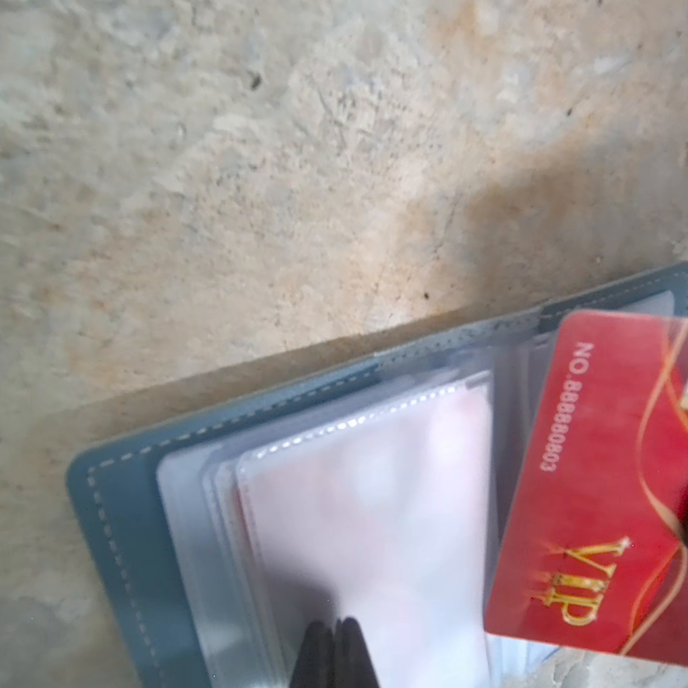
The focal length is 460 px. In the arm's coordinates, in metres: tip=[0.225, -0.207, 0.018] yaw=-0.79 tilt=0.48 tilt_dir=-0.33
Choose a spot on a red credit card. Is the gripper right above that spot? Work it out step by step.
Red credit card: at (680, 404)
Going straight down, the gripper lands at: (300, 602)
Offset right in the picture ≈ 0.060 m
Offset up in the picture ≈ 0.048 m
Picture right, in the arm's axes = (cos(yaw), sin(yaw)) = (cos(-0.79), sin(-0.79)) = (0.704, -0.710)
Picture up, in the arm's axes = (-sin(yaw), cos(yaw)) = (0.710, 0.704)
Move = offset right × picture right + offset up × picture up = 0.060 × (0.704, -0.710) + 0.048 × (0.710, 0.704) = (0.076, -0.009) m
Target = tip + move = (0.225, -0.207) + (0.076, -0.009) = (0.301, -0.216) m
Length of the move = √(0.076² + (-0.009)²) = 0.077 m
Lined up (within 0.02 m)? 0.077 ≥ 0.02, so no
